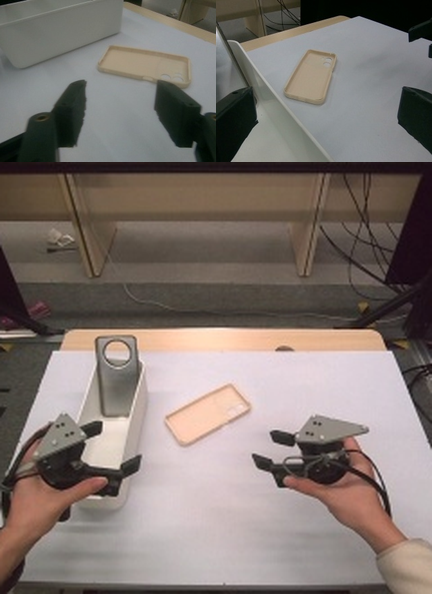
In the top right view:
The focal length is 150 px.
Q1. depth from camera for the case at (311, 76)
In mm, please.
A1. 325 millimetres

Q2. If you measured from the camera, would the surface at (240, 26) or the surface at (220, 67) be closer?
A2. the surface at (220, 67)

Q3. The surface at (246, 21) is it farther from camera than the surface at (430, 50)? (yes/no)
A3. yes

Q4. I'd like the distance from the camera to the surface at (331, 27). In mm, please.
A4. 541 millimetres

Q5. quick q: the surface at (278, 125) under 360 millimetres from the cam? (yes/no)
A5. yes

